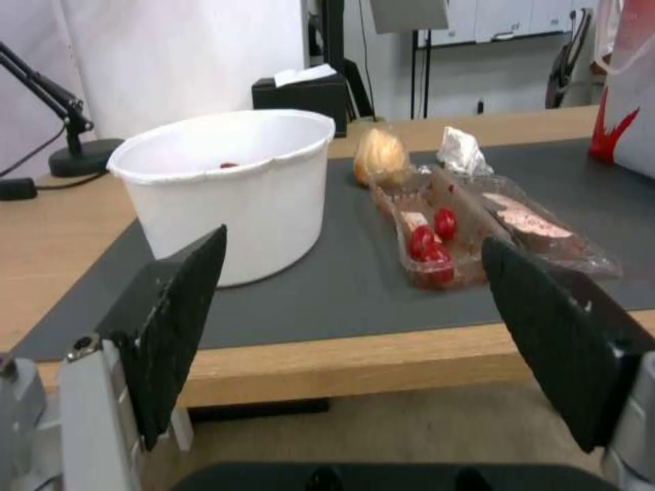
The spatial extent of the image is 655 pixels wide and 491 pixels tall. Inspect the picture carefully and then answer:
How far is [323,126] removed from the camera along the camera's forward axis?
1.247 ft

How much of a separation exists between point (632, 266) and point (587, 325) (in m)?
0.30

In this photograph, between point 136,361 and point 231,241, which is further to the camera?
point 231,241

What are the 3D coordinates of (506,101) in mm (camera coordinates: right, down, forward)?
(1780, -1111, 3333)

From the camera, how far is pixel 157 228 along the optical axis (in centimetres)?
29.1

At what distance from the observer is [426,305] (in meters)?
0.28

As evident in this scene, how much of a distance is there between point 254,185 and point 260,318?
83 millimetres

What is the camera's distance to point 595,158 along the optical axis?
515 millimetres

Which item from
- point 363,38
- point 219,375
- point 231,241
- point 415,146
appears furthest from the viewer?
point 363,38

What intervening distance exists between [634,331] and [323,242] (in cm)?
30.6

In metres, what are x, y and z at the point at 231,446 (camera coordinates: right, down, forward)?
(-0.318, 0.484, 1.081)

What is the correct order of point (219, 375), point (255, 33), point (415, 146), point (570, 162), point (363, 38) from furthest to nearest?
point (363, 38)
point (255, 33)
point (415, 146)
point (570, 162)
point (219, 375)

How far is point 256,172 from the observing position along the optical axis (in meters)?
0.26

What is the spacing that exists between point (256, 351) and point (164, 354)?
17.2 centimetres

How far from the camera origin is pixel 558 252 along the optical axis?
0.995 feet

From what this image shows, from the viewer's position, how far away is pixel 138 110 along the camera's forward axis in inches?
33.13

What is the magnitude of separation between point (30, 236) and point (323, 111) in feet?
1.70

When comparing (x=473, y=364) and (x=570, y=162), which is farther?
(x=570, y=162)

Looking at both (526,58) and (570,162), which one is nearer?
(570,162)

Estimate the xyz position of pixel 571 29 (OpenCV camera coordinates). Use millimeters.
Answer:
(2213, -1505, 3028)

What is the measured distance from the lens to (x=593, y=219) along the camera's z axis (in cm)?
36.0

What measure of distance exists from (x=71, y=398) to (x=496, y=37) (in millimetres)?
3619

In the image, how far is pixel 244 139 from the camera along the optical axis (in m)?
0.45
